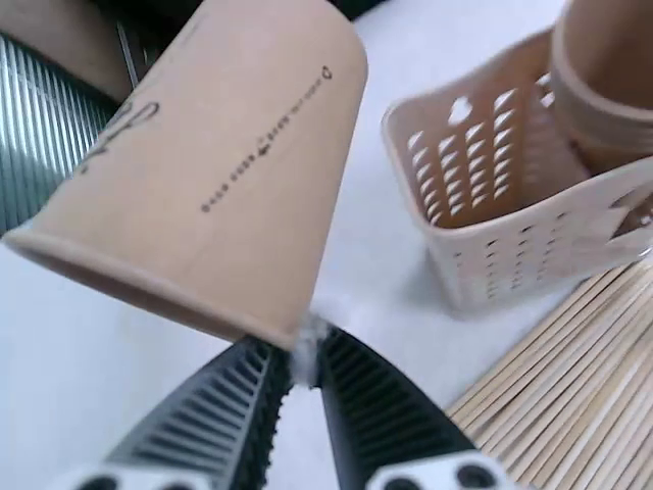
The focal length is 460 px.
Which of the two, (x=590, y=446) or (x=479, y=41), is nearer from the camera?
(x=590, y=446)

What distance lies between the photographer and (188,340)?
40.2 centimetres

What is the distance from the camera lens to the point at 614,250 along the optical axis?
276 millimetres

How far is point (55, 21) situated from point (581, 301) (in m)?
1.23

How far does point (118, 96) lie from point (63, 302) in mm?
907

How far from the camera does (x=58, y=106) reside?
101.7 cm

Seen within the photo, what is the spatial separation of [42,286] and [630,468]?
0.53 m

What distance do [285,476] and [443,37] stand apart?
0.39 m

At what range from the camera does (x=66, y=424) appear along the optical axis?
1.361 ft

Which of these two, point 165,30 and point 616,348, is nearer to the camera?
point 616,348

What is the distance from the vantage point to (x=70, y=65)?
41.99 inches

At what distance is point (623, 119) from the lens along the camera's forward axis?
0.17 meters

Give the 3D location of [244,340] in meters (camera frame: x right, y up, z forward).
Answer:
(-0.027, -0.031, 0.149)

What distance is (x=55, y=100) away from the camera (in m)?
1.01

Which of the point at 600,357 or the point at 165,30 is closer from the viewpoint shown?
the point at 600,357

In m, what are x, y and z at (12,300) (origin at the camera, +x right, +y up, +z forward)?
(-0.331, -0.057, 0.486)

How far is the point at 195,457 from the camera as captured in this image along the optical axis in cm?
10.6
